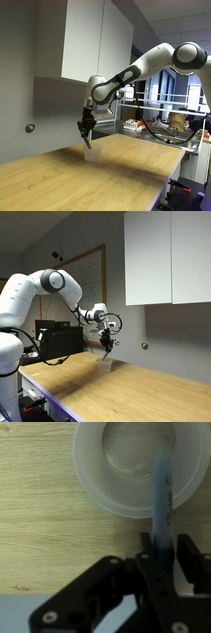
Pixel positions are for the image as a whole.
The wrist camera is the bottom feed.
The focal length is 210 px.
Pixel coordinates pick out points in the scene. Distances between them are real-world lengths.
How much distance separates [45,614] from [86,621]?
1.6 cm

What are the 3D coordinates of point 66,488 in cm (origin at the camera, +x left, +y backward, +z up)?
(5.1, -28.7, 5.2)

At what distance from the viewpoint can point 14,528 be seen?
326 millimetres

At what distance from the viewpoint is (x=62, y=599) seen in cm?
9.2

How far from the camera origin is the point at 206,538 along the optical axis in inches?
11.79

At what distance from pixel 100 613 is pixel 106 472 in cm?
18.0

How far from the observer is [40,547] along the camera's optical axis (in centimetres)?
33.9

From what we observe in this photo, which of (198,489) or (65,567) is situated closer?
(198,489)

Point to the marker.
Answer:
[163,498]

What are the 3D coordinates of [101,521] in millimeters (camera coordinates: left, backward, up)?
(6, -307, 9)

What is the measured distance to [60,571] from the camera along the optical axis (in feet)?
1.178

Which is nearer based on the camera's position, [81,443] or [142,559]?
[142,559]

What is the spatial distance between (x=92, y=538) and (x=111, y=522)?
40 mm

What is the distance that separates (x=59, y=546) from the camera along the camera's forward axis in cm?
33.5

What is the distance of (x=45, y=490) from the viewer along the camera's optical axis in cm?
29.2

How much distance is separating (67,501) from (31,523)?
0.067 m

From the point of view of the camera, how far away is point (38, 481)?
0.941ft

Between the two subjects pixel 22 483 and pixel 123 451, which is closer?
pixel 123 451
